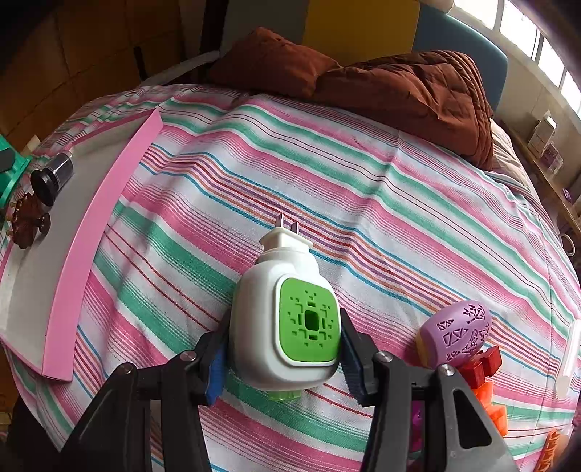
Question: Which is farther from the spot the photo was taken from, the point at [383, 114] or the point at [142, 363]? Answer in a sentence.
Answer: The more distant is the point at [383, 114].

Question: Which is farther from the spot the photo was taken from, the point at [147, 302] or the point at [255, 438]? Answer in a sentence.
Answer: The more distant is the point at [147, 302].

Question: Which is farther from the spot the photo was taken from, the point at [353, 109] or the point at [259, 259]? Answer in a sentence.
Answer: The more distant is the point at [353, 109].

